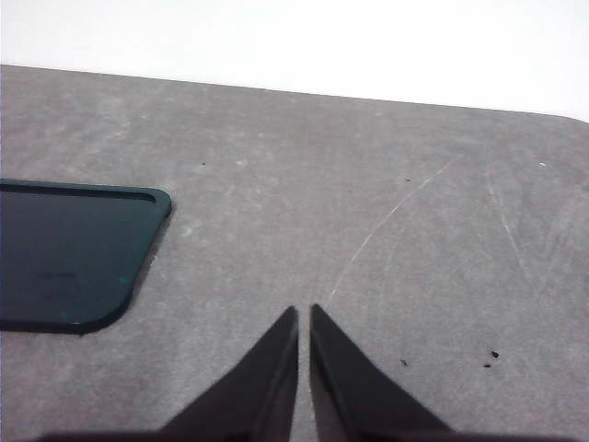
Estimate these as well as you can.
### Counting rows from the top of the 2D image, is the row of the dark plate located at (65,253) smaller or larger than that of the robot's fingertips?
The row number is smaller for the dark plate located at (65,253).

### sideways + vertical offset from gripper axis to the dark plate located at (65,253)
You'd move 17.2 cm left and 6.0 cm down.

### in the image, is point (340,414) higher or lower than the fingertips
Point (340,414) is lower in the image.

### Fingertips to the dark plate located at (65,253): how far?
About 24.8 cm straight-line.

